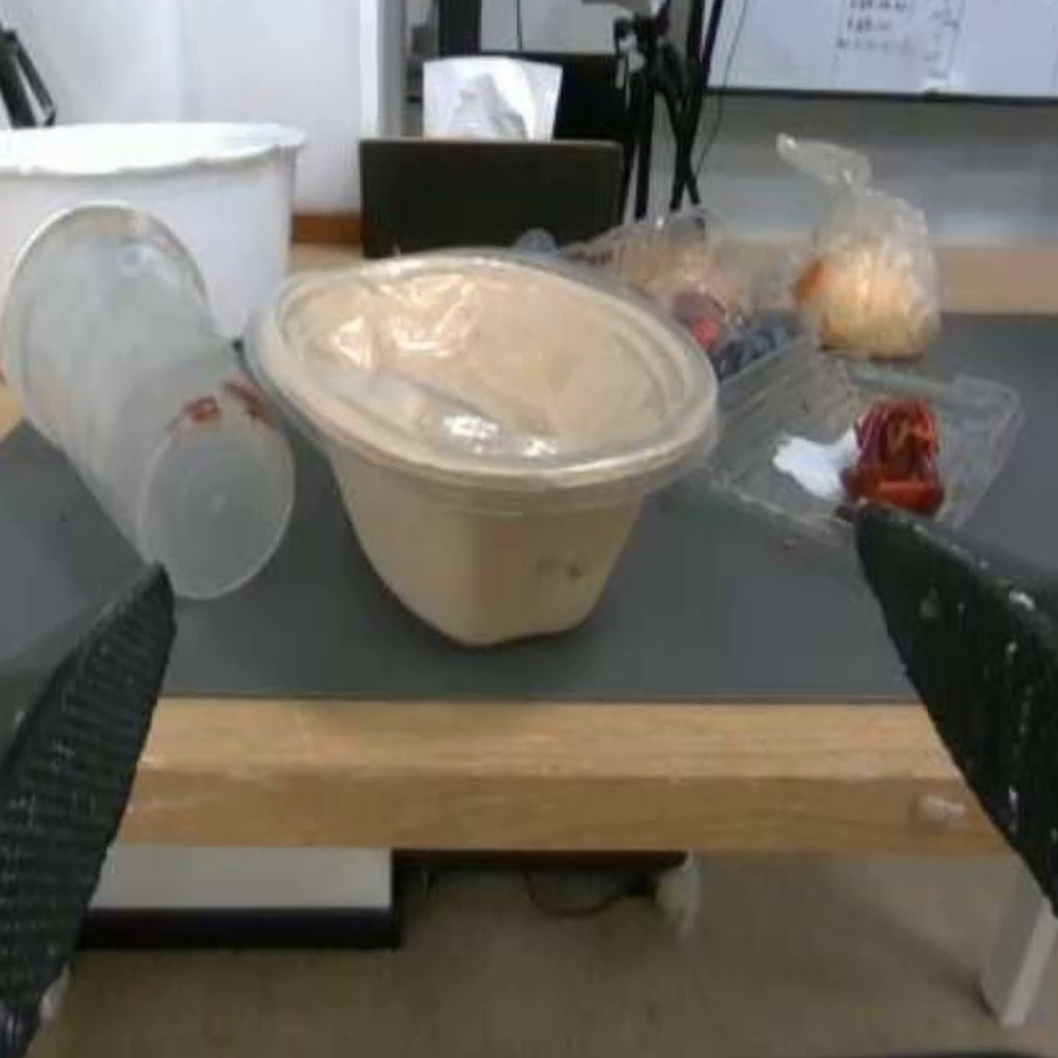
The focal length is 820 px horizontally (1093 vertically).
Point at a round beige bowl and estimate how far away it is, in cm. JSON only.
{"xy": [460, 487], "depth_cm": 23.0}
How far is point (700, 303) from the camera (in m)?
0.514
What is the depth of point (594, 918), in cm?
120.5
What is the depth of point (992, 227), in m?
2.701
